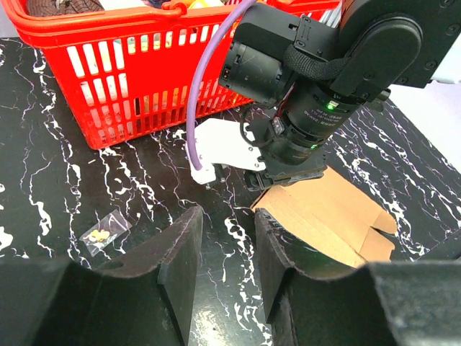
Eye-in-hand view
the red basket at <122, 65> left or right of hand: Left
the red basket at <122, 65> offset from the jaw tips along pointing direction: 23.1 centimetres
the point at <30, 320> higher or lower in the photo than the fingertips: Lower
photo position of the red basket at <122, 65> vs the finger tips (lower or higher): Higher
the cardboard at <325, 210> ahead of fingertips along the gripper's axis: 19.7 centimetres
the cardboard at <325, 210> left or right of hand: Right
